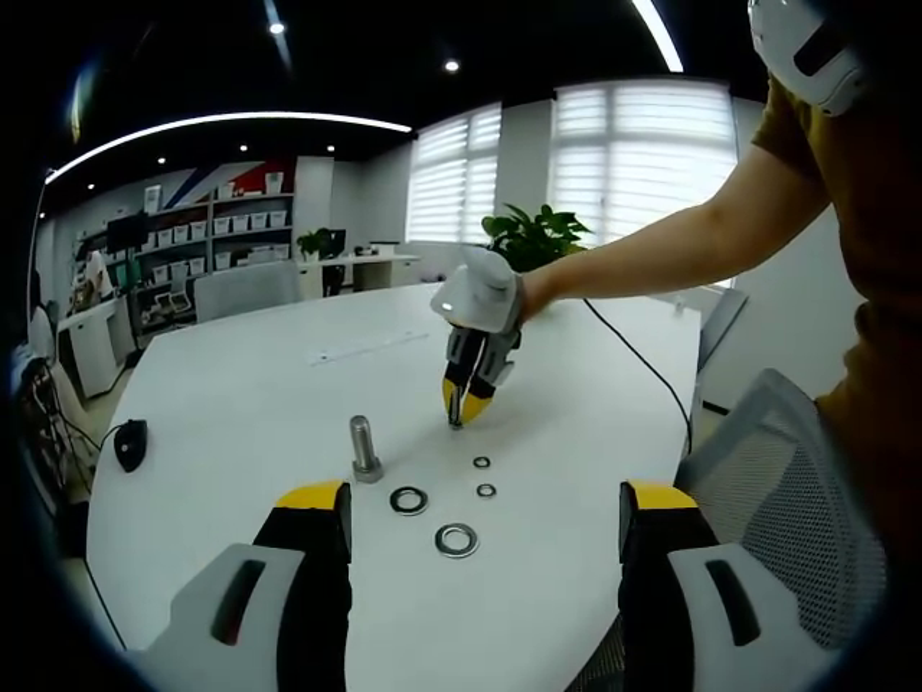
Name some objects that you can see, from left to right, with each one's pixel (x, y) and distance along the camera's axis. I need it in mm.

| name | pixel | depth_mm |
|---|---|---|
| gray office chair | [239, 290] | 841 |
| silver metal bolt | [368, 467] | 269 |
| white desk | [369, 271] | 3030 |
| white desk | [486, 552] | 208 |
| green potted plant | [527, 244] | 897 |

